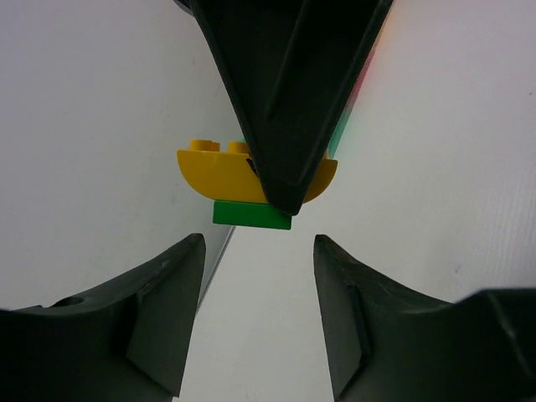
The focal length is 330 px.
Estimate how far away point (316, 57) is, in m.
0.10
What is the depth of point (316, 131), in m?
0.11
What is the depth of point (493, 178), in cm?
32.0
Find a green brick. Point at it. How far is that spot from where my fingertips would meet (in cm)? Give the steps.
Where the fingertips would meet: at (257, 241), depth ≈ 14.9 cm
Green brick: at (229, 213), depth ≈ 13.1 cm
Ahead = object depth - fingertip depth = 13.1 - 14.9 = -1.8 cm
Right of the fingertips ≈ -1.0 cm
Down from the fingertips ≈ -1.3 cm
Total distance = √(ahead² + right² + down²) = √((-1.8)² + (-1.0)² + (-1.3)²) = 2.4 cm
